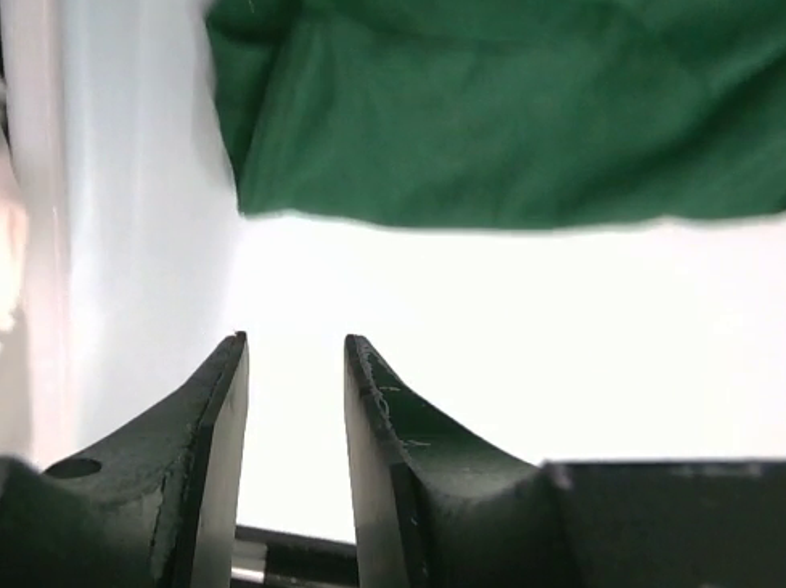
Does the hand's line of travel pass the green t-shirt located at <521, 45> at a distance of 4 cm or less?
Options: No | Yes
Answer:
No
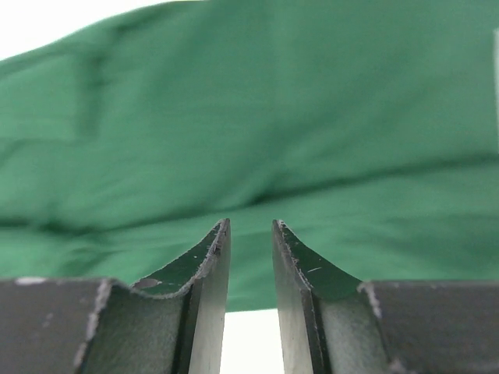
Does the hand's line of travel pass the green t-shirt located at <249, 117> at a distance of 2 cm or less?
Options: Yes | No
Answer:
No
